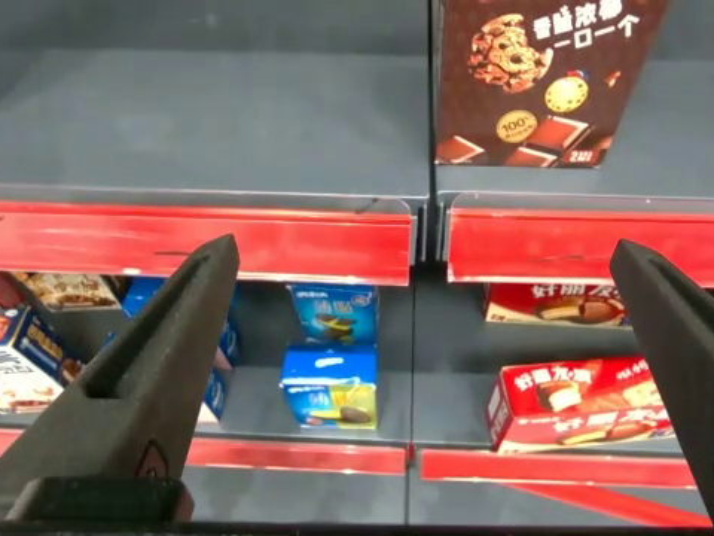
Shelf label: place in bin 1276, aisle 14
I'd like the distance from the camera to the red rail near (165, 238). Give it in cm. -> ~27.2 cm
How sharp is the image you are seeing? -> Slightly soft and blurry
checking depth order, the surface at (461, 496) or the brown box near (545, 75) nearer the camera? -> the brown box near (545, 75)
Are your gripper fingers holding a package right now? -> No, there is nothing held between my gripper fingers.
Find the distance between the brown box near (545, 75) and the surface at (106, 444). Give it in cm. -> ~22.2 cm
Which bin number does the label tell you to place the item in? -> Bin 1276
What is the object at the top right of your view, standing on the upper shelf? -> It is a brown box with a picture of a chocolate chip cookie on it.
